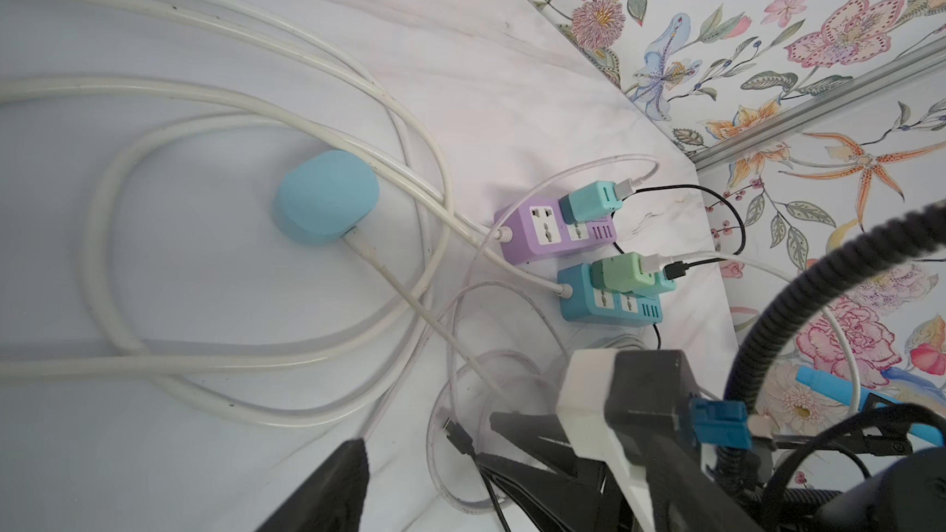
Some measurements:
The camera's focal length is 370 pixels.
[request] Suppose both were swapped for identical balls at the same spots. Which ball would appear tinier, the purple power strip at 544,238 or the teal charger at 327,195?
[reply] the purple power strip
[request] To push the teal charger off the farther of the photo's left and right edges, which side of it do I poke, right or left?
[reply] left
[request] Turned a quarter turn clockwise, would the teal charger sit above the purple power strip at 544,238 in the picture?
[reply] yes
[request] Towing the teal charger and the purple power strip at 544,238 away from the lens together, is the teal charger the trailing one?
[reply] yes
